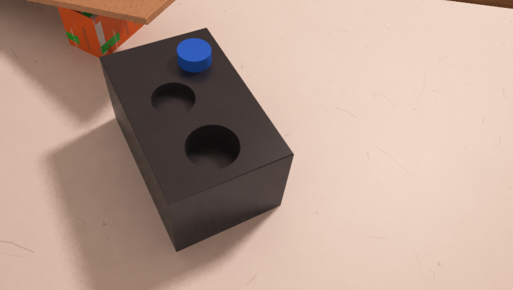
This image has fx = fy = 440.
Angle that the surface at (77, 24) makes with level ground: 90°
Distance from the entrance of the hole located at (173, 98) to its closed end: 0.7 centimeters
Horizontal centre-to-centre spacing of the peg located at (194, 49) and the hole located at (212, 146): 6.5 centimeters
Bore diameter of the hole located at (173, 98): 2.5 centimeters
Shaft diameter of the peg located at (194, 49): 2.0 centimeters
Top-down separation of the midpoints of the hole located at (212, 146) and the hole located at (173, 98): 4.0 centimeters
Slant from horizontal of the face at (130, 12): 15°
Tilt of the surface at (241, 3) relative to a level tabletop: 0°
